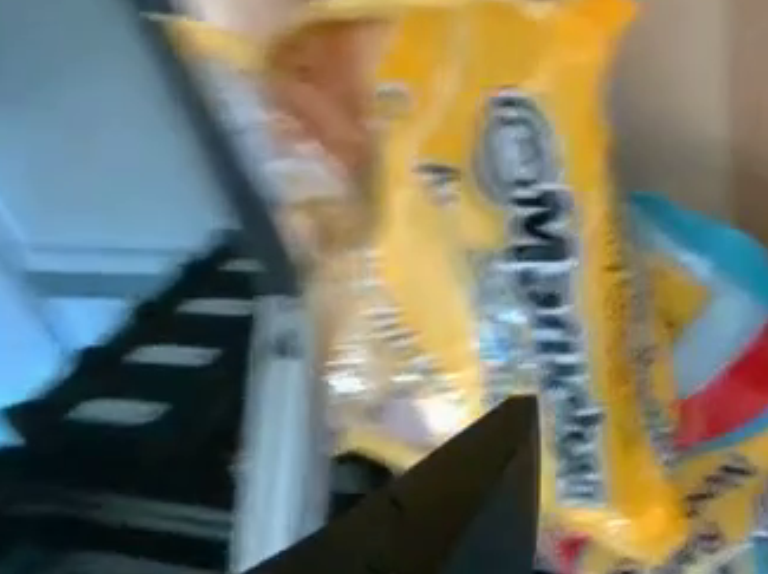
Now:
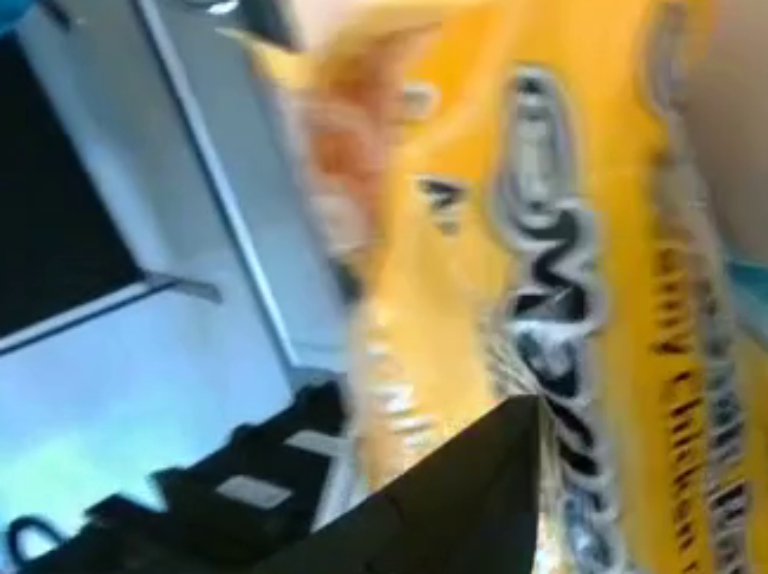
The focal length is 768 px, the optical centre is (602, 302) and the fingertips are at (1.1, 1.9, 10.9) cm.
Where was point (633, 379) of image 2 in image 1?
[596, 291]
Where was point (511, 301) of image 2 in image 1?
[506, 249]
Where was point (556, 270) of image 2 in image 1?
[542, 229]
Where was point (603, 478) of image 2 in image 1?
[577, 355]
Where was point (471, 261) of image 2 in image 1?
[467, 222]
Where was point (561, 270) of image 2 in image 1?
[547, 229]
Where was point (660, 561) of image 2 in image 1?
[614, 401]
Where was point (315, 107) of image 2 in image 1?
[263, 85]
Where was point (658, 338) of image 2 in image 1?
[606, 263]
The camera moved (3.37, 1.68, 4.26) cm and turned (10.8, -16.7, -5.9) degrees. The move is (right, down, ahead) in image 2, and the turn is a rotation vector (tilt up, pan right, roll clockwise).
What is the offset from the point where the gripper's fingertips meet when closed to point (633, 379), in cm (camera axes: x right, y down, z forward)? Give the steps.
Match in image 1: (596, 291)
Lens distortion: small
Corrected for the turn = (596, 291) rotated by (-10.8, 16.7, 5.9) degrees = (821, 452)
Disparity in x = 821 − 633 = 188 px
Pixels from centre = 821 − 602 = 219 px
Depth = (focal length × move right − pixels from centre × move ahead) ÷ disparity = (768 × 3.37 − 219 × 4.26) ÷ 188 = (2588.16 − 932.94) ÷ 188 = 1655.22 ÷ 188 = 8.8 cm
Right of the camera = (x − centre x) × depth ÷ focal length = (633 − 602) × 8.8 ÷ 768 = 0.4 cm
Down from the camera = (y − centre y) × depth ÷ focal length = (379 − 302) × 8.8 ÷ 768 = 0.9 cm
From the fingertips = (right, down, depth) − fingertips = (0.4, 0.9, 8.8) − (1.1, 1.9, 10.9) = (-0.7, -1.0, -2.1) cm
Between the fingers? maybe
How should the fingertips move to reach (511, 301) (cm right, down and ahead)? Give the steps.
Match in image 1: (506, 249)
Lens distortion: small
Corrected for the turn = (506, 249) rotated by (-10.8, 16.7, 5.9) degrees = (730, 397)
Disparity in x = 730 − 511 = 219 px
Pixels from centre = 730 − 602 = 128 px
Depth = (focal length × move right − pixels from centre × move ahead) ÷ disparity = (768 × 3.37 − 128 × 4.26) ÷ 219 = (2588.16 − 545.28) ÷ 219 = 2042.88 ÷ 219 = 9.3 cm
Right of the camera = (x − centre x) × depth ÷ focal length = (511 − 602) × 9.3 ÷ 768 = -1.1 cm
Down from the camera = (y − centre y) × depth ÷ focal length = (301 − 302) × 9.3 ÷ 768 = 0.0 cm
From the fingertips = (right, down, depth) − fingertips = (-1.1, 0.0, 9.3) − (1.1, 1.9, 10.9) = (-2.2, -1.9, -1.6) cm
Between the fingers? no
